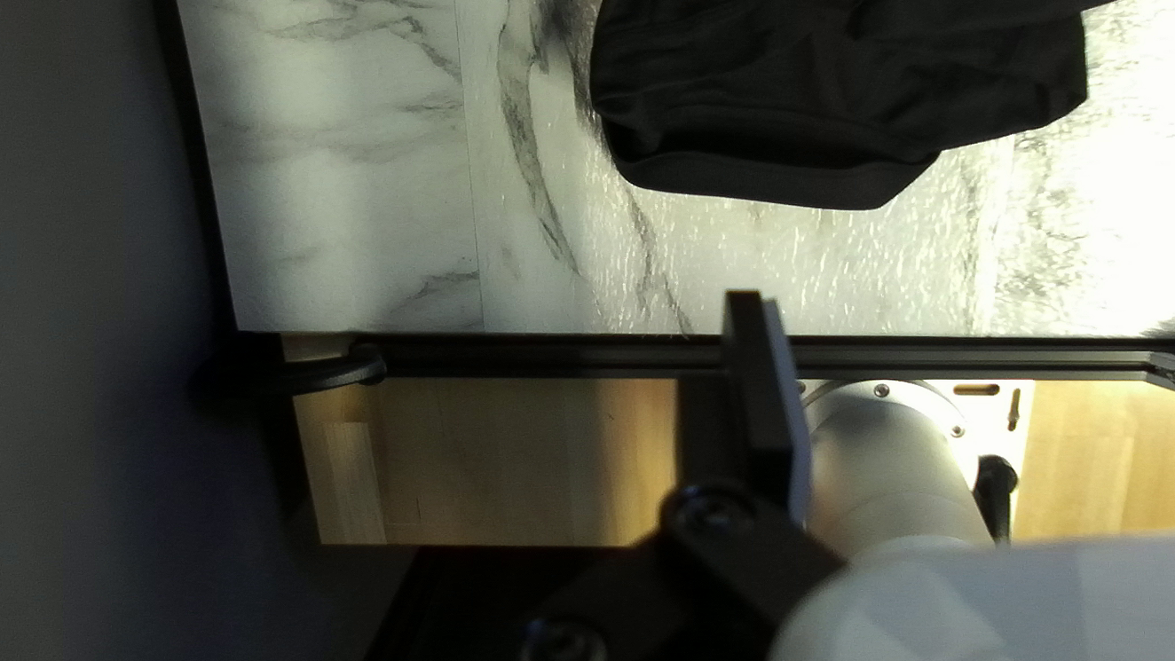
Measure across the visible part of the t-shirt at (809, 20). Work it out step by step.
Actual size ≈ 24.8 cm
Edges: (597, 20), (1080, 20)
Size in pixels = 1080 − 597 = 483 px
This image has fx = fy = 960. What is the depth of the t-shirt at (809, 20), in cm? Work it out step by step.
Depth = focal length × actual size ÷ size in pixels = 960 × 24.8 ÷ 483 = 49.3 cm
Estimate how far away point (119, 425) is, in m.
0.521
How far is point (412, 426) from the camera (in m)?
0.640
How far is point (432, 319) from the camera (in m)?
0.599
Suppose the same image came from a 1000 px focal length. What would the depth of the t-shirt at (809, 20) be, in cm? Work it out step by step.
Depth = focal length × actual size ÷ size in pixels = 1000 × 24.8 ÷ 483 = 51.3 cm
